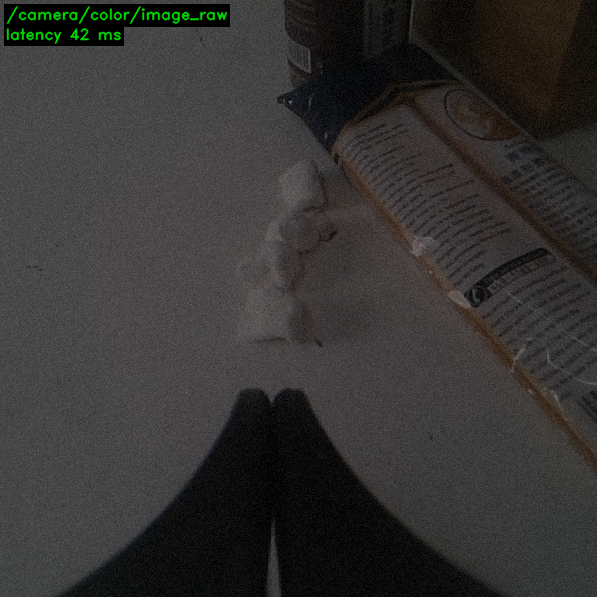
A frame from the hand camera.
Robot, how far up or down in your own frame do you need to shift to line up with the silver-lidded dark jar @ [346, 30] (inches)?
I'd say 3.0 inches up.
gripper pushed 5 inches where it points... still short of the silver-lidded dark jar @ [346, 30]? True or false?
True
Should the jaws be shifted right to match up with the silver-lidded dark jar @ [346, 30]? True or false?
True
